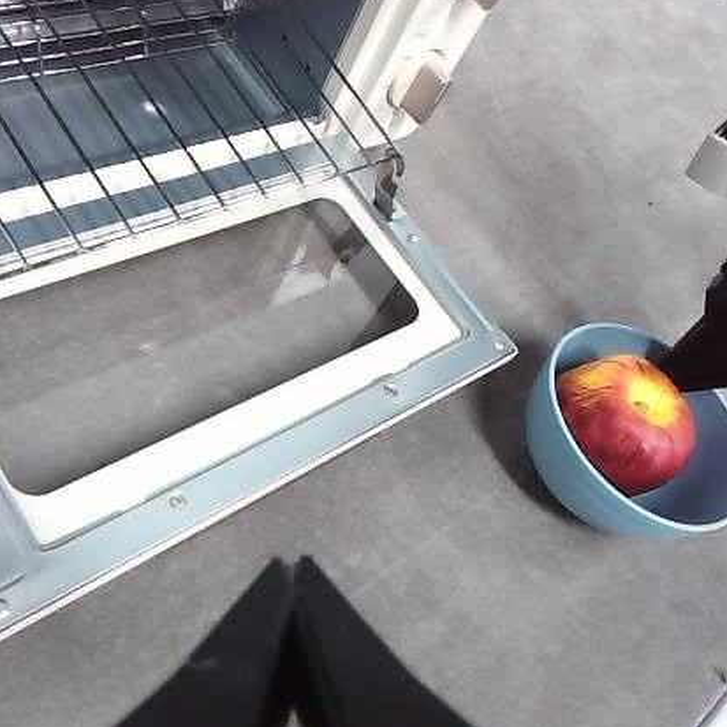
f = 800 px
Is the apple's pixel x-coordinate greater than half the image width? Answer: yes
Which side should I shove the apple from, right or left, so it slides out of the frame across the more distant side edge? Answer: right
